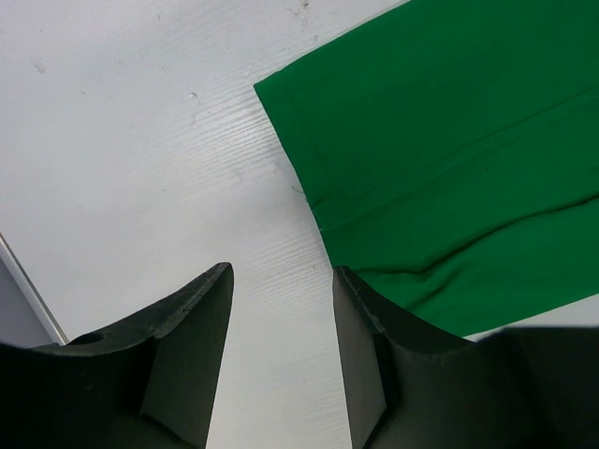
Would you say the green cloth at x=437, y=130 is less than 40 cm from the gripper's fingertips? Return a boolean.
True

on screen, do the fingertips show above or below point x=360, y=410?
Above

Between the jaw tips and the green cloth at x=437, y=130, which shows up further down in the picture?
The jaw tips

